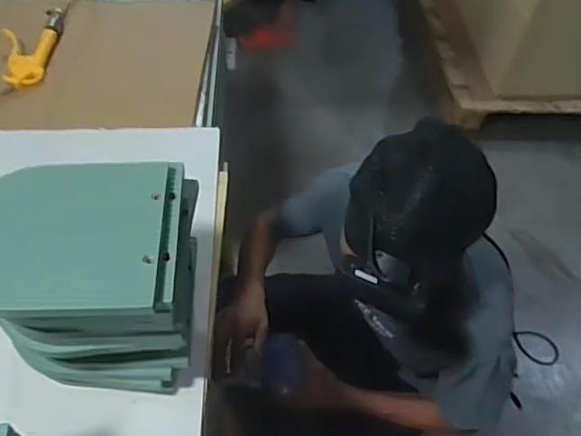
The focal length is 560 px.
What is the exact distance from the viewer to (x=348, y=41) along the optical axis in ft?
8.355

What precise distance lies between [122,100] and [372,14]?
2.024 metres

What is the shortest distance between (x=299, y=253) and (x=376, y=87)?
3.725 ft

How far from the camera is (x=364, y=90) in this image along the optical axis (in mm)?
2419

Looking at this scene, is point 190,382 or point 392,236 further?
point 392,236

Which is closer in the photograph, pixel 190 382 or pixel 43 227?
pixel 43 227

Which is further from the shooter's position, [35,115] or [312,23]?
[312,23]

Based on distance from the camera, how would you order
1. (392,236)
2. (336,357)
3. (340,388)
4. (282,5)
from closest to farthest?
(392,236) < (340,388) < (336,357) < (282,5)

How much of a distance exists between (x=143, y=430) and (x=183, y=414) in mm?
40

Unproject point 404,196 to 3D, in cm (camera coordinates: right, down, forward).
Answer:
(13.1, -2.5, 65.4)

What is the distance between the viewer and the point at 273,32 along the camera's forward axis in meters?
2.332

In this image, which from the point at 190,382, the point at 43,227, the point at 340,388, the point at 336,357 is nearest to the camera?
the point at 43,227

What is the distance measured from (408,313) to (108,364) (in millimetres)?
322

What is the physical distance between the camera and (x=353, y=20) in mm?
2609

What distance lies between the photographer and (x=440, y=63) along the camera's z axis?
6.882 ft

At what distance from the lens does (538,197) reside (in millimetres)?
1741

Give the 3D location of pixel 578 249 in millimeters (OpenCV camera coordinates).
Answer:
(854, 95, 1717)

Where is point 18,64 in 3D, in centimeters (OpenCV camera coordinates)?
(-42.5, -24.0, 84.6)

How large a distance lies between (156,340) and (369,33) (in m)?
2.342

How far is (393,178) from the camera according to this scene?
66.8 cm

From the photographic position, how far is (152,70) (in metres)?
0.924

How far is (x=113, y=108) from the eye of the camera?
2.845ft

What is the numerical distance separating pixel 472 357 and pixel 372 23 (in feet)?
6.792
